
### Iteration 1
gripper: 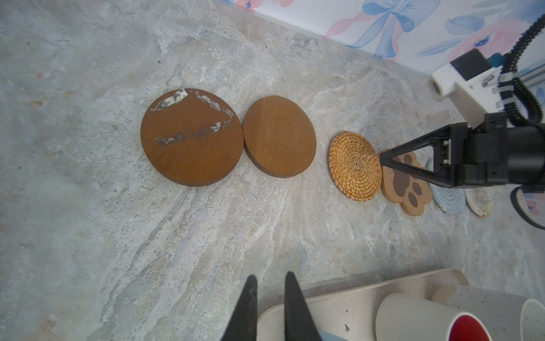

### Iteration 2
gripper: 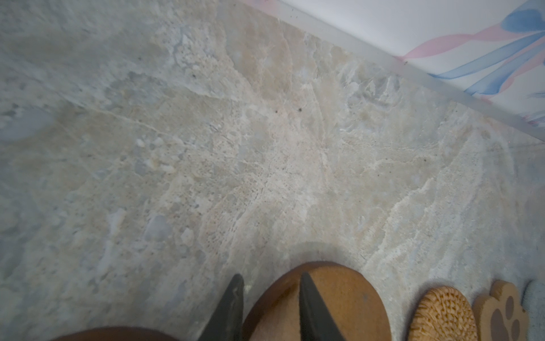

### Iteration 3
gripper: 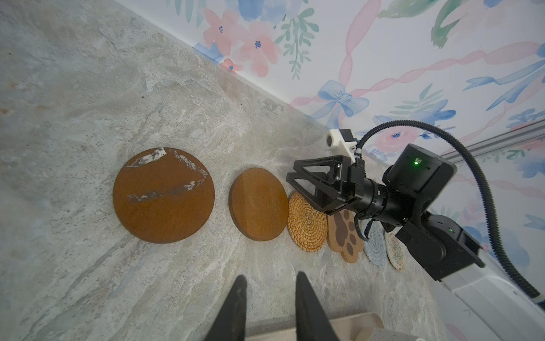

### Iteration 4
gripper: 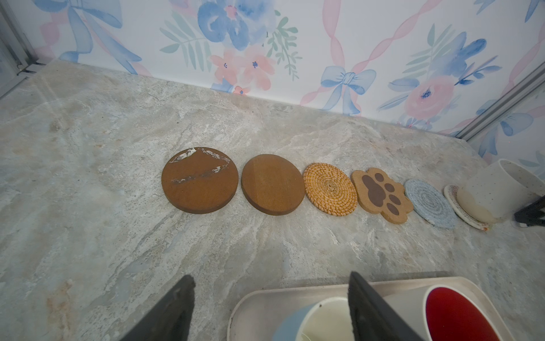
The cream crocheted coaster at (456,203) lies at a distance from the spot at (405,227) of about 16.8 centimeters.
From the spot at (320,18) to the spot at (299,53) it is 7.0 centimeters.
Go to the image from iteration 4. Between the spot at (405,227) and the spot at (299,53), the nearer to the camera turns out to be the spot at (405,227).
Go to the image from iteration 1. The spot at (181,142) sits 20.9 centimeters from the camera.
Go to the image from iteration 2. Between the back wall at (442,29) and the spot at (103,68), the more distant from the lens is the back wall at (442,29).
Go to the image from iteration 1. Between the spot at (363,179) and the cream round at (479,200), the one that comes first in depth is the spot at (363,179).
